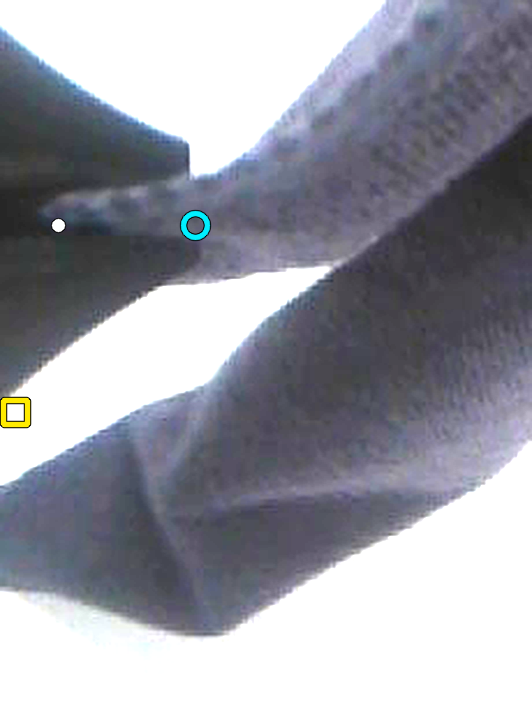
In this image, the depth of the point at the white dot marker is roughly 98 millimeters.
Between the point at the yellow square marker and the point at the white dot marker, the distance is 190 millimeters.
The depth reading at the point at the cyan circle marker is 115 millimeters.
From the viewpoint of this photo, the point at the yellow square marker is 282 millimeters away.
